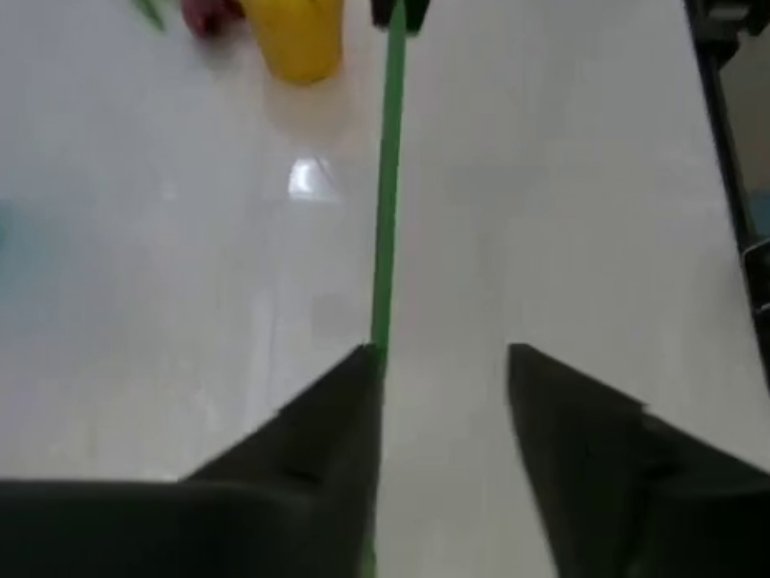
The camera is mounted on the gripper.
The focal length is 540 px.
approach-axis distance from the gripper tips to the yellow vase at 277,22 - 29.3 centimetres.
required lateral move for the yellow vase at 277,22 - Left.
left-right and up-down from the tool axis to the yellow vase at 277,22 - Left 8.8 centimetres, up 9.7 centimetres.
